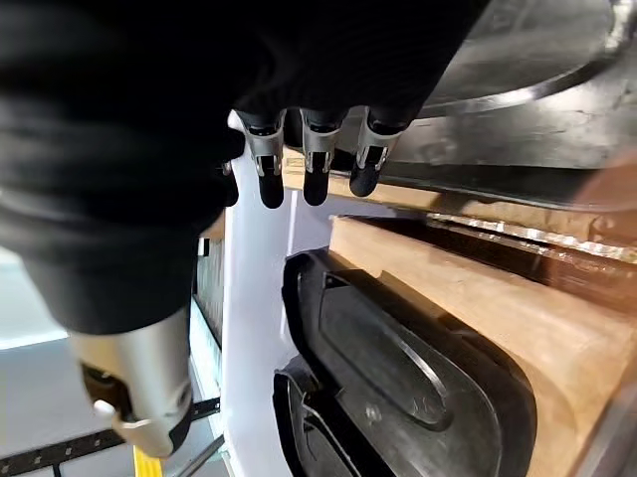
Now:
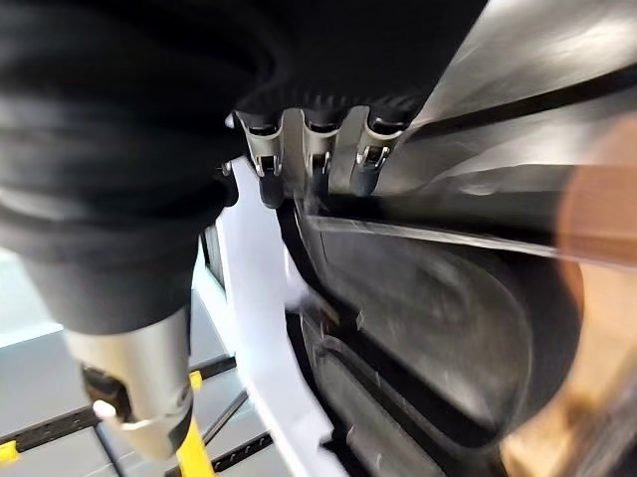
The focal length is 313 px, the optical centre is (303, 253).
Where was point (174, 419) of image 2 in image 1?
on the gripper
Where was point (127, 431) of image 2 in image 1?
on the gripper
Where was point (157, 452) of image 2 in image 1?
on the gripper
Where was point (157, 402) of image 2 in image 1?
on the gripper
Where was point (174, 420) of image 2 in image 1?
on the gripper
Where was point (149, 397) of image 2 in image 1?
on the gripper
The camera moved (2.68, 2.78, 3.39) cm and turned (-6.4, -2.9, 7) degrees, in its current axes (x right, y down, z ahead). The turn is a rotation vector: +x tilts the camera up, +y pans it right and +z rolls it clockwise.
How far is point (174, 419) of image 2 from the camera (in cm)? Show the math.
In image 1: it moves with the camera, so can't triangulate
Estimated depth ≈ 8.3 cm
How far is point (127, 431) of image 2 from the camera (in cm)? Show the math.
In image 1: it moves with the camera, so can't triangulate
Estimated depth ≈ 8.1 cm
